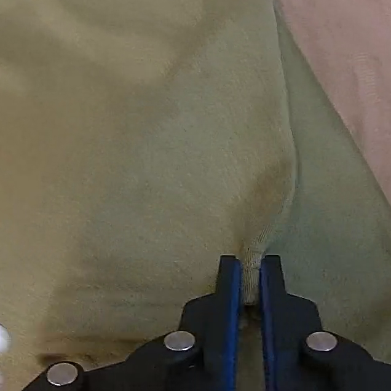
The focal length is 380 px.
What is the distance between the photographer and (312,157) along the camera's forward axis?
0.477 feet

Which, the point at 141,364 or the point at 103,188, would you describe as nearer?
the point at 141,364

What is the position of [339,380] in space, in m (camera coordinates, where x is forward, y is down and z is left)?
(0.065, 0.037, -0.027)

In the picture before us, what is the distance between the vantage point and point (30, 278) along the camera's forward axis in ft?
0.413

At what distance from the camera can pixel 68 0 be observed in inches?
7.02

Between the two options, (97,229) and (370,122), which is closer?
(97,229)

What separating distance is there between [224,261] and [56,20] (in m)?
0.149

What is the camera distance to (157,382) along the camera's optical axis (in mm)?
69

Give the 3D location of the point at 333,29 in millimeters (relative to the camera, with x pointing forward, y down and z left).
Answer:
(180, -89, -73)

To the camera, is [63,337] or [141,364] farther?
[63,337]

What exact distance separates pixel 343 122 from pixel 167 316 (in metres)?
0.109

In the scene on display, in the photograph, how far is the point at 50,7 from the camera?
0.176 meters

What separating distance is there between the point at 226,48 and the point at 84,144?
0.245ft

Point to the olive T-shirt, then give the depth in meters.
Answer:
(71,124), 0.150 meters

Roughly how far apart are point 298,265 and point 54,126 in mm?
111

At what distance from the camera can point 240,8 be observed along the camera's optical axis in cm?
16.9

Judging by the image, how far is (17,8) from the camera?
0.175 m

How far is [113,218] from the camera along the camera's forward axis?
0.449 feet
